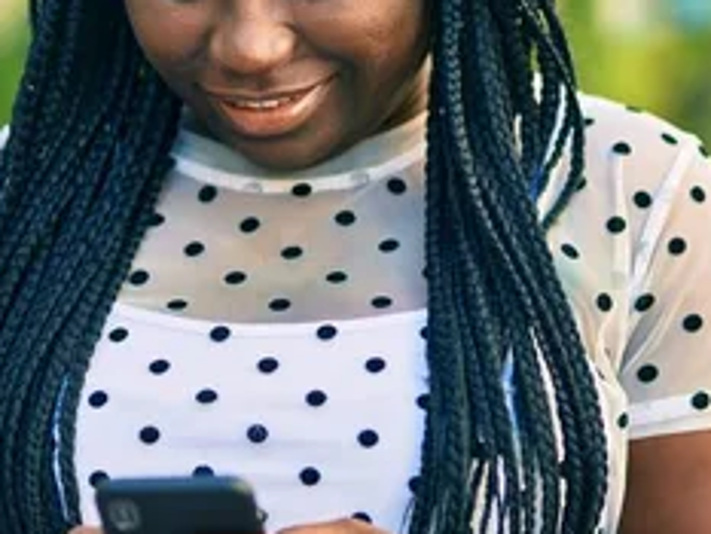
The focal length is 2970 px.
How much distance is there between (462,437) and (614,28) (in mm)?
2828

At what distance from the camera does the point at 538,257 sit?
1.78 meters

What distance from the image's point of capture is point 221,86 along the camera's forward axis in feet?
5.76

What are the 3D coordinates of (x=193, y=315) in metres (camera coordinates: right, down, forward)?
(-0.10, 0.03, 1.81)

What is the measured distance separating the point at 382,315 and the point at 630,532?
200 millimetres

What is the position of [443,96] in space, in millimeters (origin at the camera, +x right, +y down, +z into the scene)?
(54, -105, 1819)

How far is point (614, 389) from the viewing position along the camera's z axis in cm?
180

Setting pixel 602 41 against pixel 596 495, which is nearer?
pixel 596 495

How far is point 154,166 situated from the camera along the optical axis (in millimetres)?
1885

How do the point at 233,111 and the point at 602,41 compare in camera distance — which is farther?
the point at 602,41

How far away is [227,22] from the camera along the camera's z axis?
1.72 meters

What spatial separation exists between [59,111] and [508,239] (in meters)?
0.32

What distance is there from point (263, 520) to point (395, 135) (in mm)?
386

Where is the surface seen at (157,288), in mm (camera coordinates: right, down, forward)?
(-121, 13, 1832)

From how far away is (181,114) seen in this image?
6.29 ft

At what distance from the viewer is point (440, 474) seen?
1.72 metres

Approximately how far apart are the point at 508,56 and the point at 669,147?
0.12 m

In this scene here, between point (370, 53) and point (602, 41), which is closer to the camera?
point (370, 53)

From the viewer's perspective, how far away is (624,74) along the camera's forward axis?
5414 millimetres

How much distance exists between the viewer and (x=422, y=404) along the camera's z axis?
68.9 inches

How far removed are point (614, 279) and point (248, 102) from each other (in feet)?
0.82
